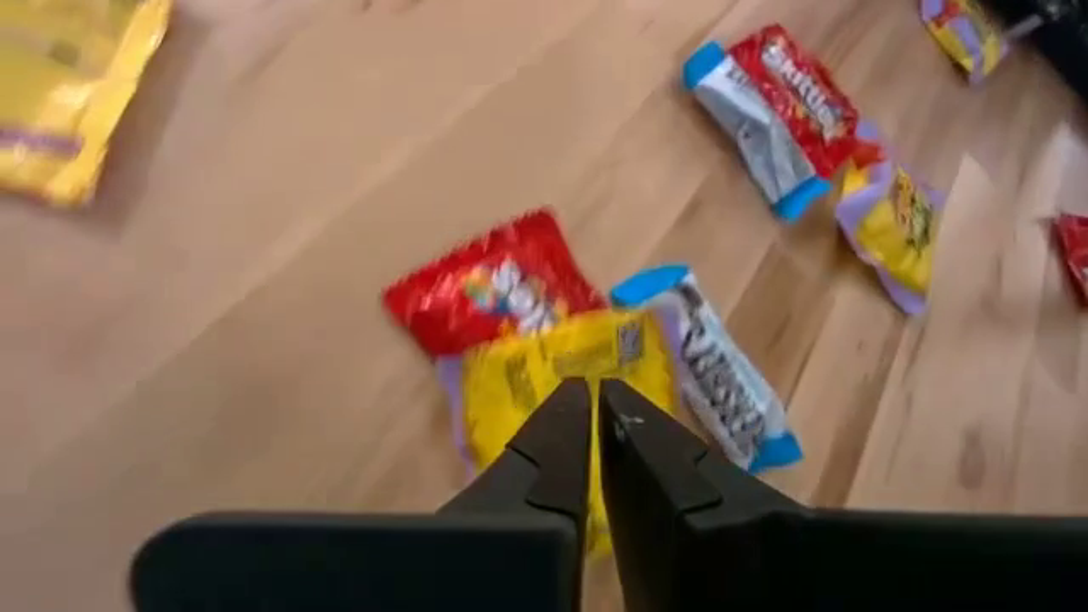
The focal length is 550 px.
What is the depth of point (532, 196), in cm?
21.0
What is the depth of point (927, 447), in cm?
26.2
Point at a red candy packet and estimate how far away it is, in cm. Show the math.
Position in the image: (504, 288)
Endpoints: (409, 329), (571, 257)
Size in pixels = sqrt((571 - 409)^2 + (329 - 257)^2) = 177 px
True size ≈ 6.3 cm
Distance = focal length * true size / size in pixels = 550 * 6.3 / 177 = 19.6 cm
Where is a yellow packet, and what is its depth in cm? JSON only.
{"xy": [77, 43], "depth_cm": 15.2}
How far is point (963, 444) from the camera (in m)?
0.27
